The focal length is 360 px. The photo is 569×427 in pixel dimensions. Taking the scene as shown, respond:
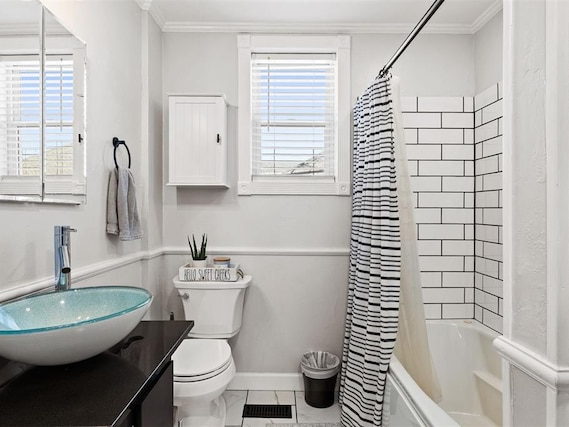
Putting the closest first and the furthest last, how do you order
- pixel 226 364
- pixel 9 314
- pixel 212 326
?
1. pixel 9 314
2. pixel 226 364
3. pixel 212 326

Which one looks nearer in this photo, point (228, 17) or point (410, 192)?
point (410, 192)

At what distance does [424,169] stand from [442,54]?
0.82 meters

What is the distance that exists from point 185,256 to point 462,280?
6.20ft

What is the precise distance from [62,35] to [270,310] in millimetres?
1932

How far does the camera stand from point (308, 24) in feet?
8.11

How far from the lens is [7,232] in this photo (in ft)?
3.82

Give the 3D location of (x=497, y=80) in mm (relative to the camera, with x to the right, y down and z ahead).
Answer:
(1292, -808, 2230)

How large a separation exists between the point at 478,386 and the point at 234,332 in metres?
1.48

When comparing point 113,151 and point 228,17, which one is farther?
point 228,17

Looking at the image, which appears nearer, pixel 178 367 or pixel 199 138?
pixel 178 367

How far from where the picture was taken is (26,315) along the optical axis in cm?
106

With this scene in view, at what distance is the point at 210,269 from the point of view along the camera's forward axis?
229cm

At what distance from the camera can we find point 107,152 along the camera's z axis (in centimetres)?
183

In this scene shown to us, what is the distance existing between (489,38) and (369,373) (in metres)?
2.17

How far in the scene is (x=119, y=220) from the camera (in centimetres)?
184

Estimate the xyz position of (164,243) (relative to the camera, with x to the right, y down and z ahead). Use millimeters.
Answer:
(-836, 209, 2525)

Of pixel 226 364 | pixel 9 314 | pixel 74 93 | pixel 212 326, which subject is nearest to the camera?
pixel 9 314

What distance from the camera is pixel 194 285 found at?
7.38ft

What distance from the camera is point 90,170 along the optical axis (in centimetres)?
167

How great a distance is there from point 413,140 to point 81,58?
77.4 inches

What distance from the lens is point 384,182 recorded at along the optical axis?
1.83m

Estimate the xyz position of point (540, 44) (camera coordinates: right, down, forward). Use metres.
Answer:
(0.58, -0.38, 0.84)
